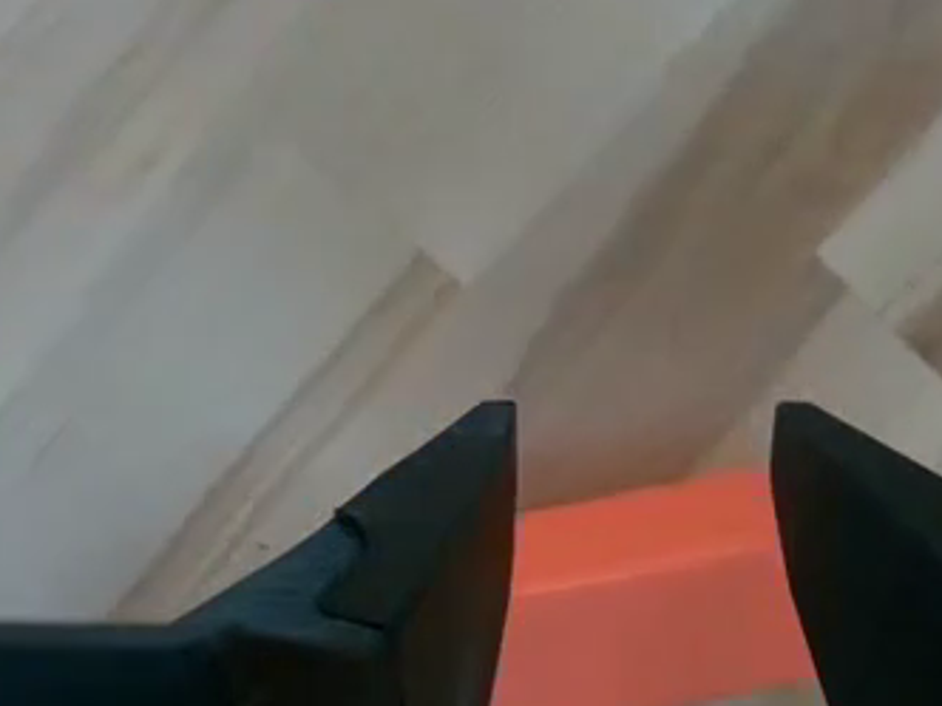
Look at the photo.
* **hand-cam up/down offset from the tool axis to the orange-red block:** down by 5.1 cm
